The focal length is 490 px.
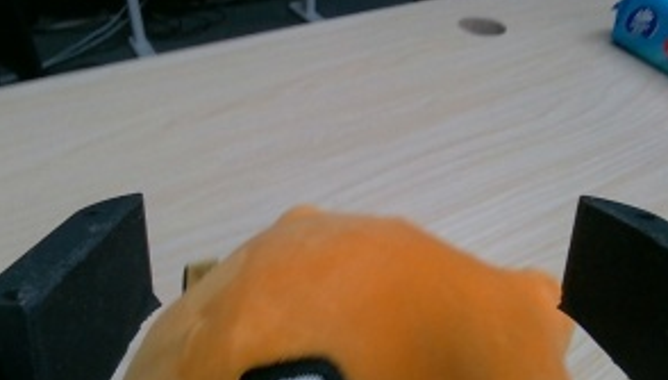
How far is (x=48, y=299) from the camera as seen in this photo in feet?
0.20

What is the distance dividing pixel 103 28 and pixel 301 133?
2.09 metres

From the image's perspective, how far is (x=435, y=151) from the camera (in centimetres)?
34.7

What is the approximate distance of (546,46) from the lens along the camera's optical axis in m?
0.49

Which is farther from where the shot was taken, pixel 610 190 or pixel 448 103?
pixel 448 103

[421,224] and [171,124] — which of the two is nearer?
[421,224]

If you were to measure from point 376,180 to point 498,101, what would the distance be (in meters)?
0.15

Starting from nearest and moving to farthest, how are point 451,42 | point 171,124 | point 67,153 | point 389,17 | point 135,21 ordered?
point 67,153
point 171,124
point 451,42
point 389,17
point 135,21

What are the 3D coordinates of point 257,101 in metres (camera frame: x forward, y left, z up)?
(0.386, 0.060, 0.070)

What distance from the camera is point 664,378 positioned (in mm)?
79

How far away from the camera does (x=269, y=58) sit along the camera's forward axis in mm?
444

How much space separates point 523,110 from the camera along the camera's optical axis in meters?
0.40

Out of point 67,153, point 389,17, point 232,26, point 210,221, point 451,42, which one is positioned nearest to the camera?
point 210,221

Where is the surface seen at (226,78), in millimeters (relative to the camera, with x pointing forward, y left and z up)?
(411, 91, 94)

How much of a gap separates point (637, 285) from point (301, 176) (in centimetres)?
24.7

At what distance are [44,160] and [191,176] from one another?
0.10 m

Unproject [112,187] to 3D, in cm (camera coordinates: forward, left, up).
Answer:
(30.1, 13.8, 0.1)

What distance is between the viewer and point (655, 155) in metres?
0.35

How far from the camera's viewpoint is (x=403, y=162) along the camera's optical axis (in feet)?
1.10

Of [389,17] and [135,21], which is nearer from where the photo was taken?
[389,17]

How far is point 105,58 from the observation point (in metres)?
1.89

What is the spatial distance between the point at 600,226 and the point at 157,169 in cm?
27.8

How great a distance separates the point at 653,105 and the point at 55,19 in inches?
89.87
